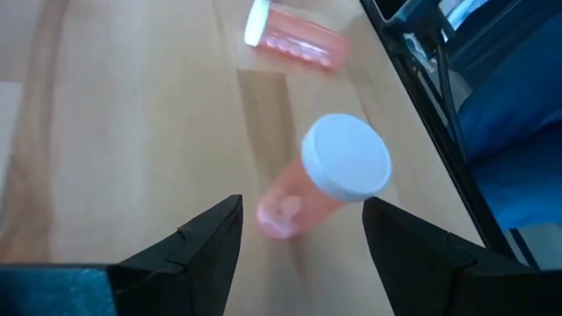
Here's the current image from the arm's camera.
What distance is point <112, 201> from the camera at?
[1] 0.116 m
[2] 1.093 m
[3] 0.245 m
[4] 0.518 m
[1]
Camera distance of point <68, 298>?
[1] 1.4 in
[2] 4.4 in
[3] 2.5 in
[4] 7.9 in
[1]
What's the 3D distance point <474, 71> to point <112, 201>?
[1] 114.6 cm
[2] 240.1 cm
[2]
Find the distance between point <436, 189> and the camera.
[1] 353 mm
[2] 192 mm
[2]
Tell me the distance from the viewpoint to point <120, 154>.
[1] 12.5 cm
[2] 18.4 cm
[1]
